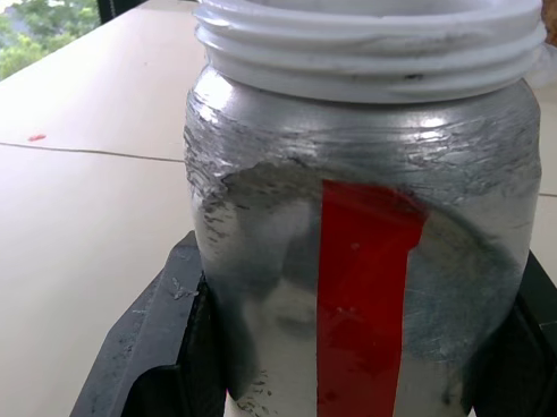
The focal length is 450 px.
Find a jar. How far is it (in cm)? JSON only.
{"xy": [364, 264], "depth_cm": 5.6}
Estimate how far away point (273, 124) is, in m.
0.056
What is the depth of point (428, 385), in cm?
6.4
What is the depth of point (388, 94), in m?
0.052
